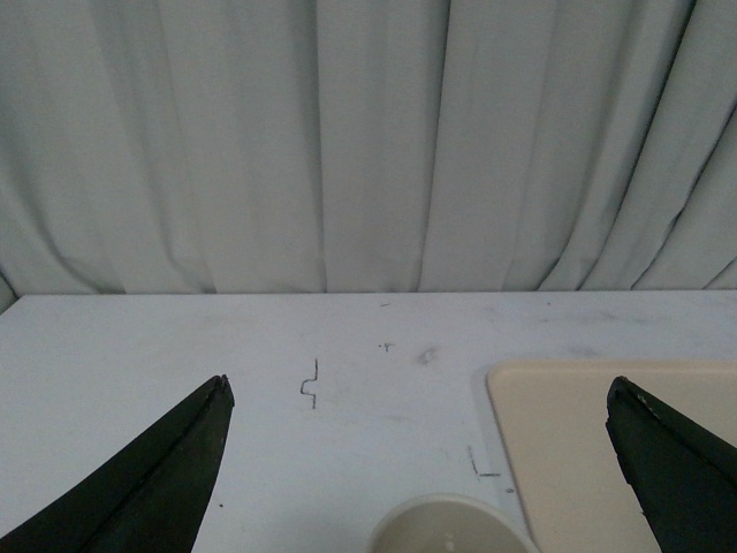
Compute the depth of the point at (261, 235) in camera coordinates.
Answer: 53.5 cm
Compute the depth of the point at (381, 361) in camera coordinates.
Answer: 49.1 cm
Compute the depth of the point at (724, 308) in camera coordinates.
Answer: 57.8 cm
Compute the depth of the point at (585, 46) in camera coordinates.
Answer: 42.5 cm
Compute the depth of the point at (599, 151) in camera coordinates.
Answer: 47.6 cm
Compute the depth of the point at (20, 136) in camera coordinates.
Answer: 46.6 cm
